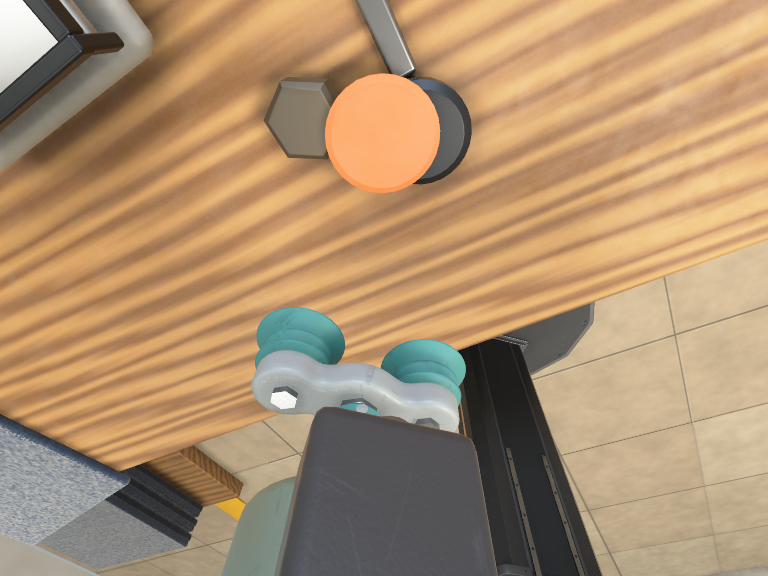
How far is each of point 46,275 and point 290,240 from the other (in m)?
0.341

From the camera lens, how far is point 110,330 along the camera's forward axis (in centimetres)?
58.7

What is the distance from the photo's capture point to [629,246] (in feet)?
1.581

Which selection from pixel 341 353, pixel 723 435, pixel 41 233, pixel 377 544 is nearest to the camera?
pixel 377 544

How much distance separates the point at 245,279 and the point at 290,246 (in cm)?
8.4

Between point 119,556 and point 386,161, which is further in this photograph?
point 119,556

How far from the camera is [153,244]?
0.502m

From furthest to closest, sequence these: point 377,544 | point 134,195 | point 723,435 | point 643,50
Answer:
point 723,435 → point 134,195 → point 643,50 → point 377,544

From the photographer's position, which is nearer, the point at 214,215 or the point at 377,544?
the point at 377,544

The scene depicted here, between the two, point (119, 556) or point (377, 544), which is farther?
point (119, 556)

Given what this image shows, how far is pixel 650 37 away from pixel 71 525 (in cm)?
273.7

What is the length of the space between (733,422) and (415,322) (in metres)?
2.095

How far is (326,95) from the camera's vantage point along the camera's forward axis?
366 millimetres

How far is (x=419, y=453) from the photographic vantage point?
0.071 metres

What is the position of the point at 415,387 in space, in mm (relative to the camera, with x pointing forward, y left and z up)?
(135, -11, -34)

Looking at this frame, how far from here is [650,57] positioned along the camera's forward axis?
0.371m

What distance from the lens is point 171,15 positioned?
0.365 meters

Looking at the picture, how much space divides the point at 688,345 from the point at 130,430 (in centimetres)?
187.4

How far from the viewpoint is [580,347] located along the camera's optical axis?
5.278 ft

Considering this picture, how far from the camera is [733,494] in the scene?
7.124 feet

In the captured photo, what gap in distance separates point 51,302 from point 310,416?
4.860 ft

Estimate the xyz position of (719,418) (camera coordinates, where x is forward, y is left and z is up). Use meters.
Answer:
(1.824, -1.530, -0.595)

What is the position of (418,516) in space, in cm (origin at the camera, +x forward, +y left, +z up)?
(6.2, -0.5, -3.5)
